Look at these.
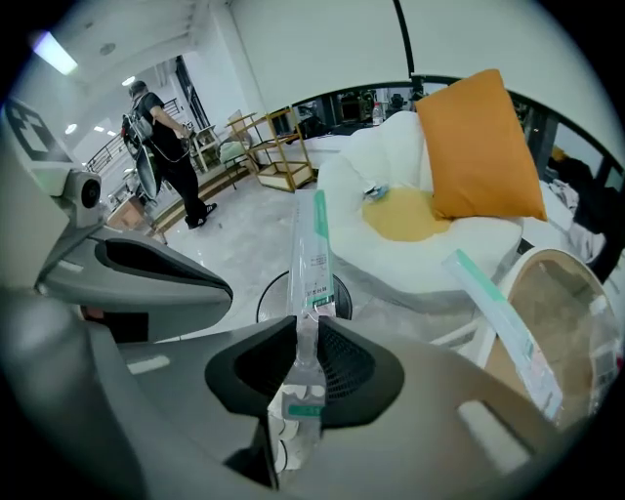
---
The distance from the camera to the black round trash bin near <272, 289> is 38.4 centimetres.
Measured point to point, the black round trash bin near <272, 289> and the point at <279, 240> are 53.5 centimetres apart.
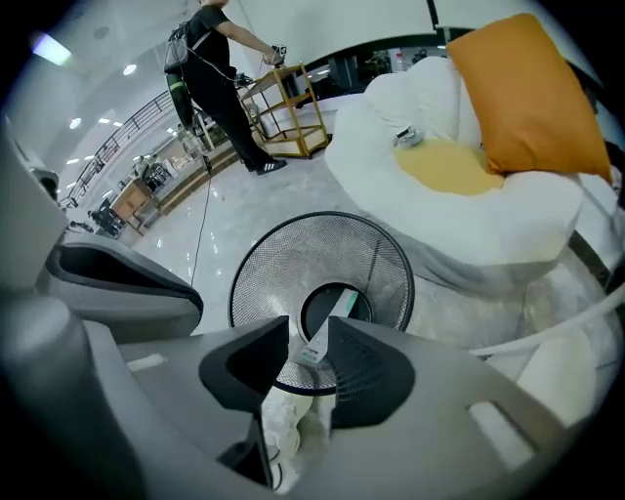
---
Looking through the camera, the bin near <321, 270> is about 45.7 centimetres away.
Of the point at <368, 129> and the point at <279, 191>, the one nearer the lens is the point at <368, 129>.
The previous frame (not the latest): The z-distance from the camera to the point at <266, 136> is 162.0 centimetres.
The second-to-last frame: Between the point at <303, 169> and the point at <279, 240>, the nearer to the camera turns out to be the point at <279, 240>.
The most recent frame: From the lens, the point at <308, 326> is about 36.5 centimetres away.
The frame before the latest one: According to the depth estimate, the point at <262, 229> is 101.5 centimetres from the camera.
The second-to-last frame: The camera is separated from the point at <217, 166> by 235.7 centimetres.
